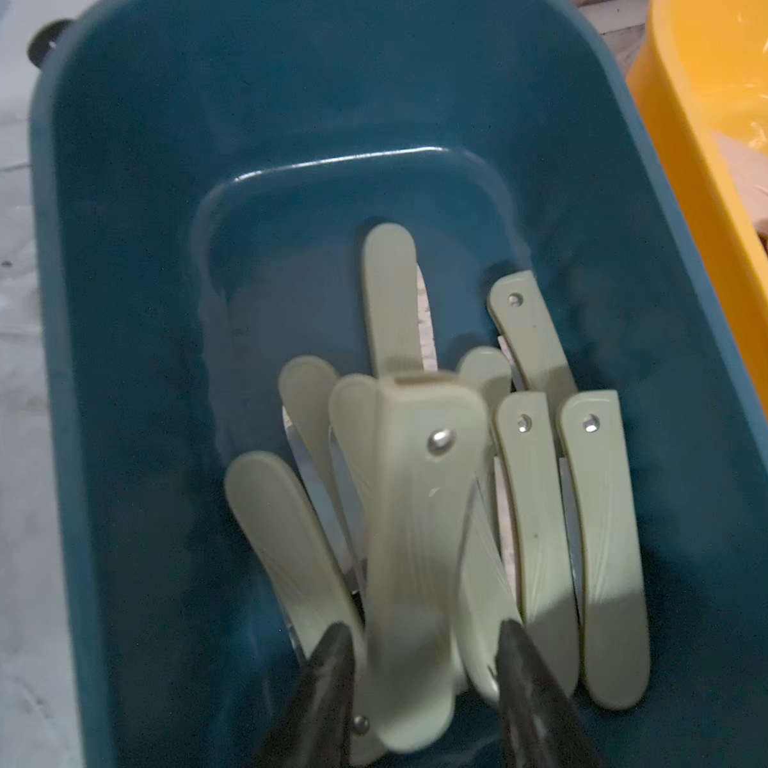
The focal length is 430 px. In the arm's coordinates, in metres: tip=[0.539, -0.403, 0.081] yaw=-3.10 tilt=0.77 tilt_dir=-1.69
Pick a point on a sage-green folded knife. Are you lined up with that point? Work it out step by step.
Sage-green folded knife: pixel (420, 520)
Going straight down, the gripper lands at: (421, 631)
Offset right in the image: about -0.001 m
Offset up in the image: about 0.024 m
Image right, in the arm's axes = (cos(yaw), sin(yaw)) = (cos(-3.10), sin(-3.10)) = (-0.999, -0.042)
Image up, in the arm's axes = (-sin(yaw), cos(yaw)) = (0.042, -0.999)
Move = offset right * image right + offset up * image up = -0.001 * (-0.999, -0.042) + 0.024 * (0.042, -0.999) = (0.002, -0.024) m
Target = tip + move = (0.539, -0.403) + (0.002, -0.024) = (0.541, -0.427) m
Distance to move = sqrt(0.002^2 + (-0.024)^2) = 0.024 m
Lined up (within 0.02 m)? 0.024 >= 0.02, so no
